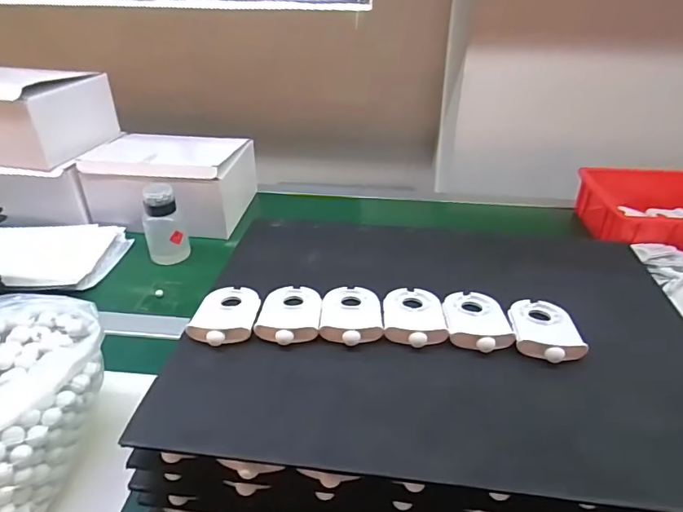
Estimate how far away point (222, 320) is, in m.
0.457
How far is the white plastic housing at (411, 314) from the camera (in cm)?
46.7
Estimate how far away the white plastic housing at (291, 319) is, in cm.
46.6
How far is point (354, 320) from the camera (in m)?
0.461
